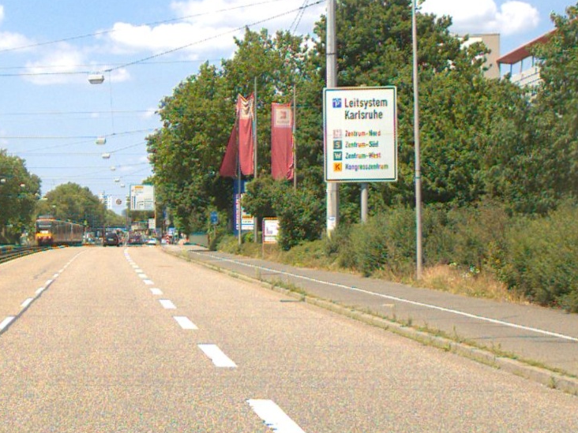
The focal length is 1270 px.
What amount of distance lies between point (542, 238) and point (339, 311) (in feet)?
12.8

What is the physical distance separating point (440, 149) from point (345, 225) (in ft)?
22.4

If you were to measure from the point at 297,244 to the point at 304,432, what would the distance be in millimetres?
43107

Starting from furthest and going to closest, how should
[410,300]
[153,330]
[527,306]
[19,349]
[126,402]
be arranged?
[410,300]
[527,306]
[153,330]
[19,349]
[126,402]

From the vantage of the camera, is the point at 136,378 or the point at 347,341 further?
the point at 347,341

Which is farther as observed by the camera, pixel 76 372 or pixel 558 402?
pixel 76 372

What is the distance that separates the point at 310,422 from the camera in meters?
10.2

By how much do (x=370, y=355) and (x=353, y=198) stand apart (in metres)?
44.0

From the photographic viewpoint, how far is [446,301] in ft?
80.1

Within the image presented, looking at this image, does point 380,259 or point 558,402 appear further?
point 380,259

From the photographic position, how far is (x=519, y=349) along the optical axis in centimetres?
1556

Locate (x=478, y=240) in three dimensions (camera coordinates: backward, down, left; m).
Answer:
(-29.99, 0.54, -4.29)

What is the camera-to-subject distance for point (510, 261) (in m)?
26.3

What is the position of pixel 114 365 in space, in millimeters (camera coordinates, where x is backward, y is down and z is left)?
(-14030, 1583, 1936)

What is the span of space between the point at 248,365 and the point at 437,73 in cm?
4746

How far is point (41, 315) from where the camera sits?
72.3 feet

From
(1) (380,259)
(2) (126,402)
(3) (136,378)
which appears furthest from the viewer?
(1) (380,259)

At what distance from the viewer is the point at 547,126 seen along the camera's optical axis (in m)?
37.0

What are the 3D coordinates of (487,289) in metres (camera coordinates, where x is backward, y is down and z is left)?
(-26.98, 1.44, -4.06)

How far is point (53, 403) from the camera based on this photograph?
10914 mm

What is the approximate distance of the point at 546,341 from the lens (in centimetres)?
1646

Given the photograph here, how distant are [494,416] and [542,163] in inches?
1269

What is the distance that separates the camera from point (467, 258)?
30.5 meters
